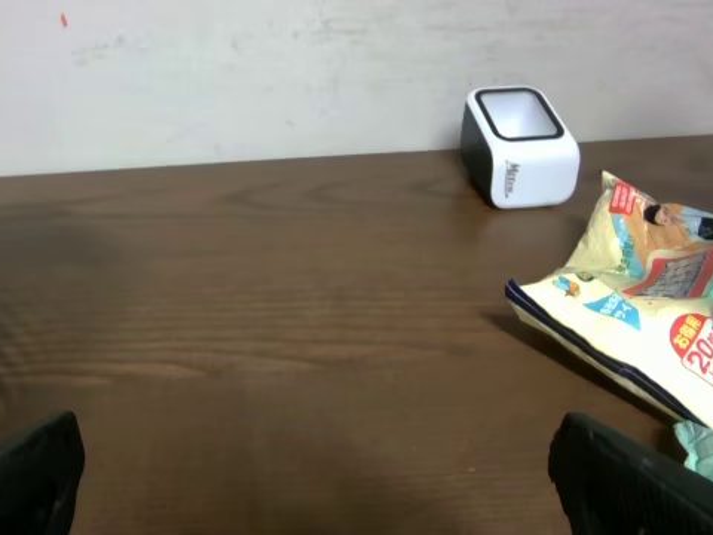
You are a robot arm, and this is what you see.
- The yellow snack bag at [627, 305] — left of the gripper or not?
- no
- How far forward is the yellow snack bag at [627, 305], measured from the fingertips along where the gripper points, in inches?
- Approx. 7.8 inches.
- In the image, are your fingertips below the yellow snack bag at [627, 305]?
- Yes.
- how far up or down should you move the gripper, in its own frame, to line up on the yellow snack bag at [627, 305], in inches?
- 3.4 inches down.
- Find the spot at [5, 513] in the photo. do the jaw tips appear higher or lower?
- Higher.
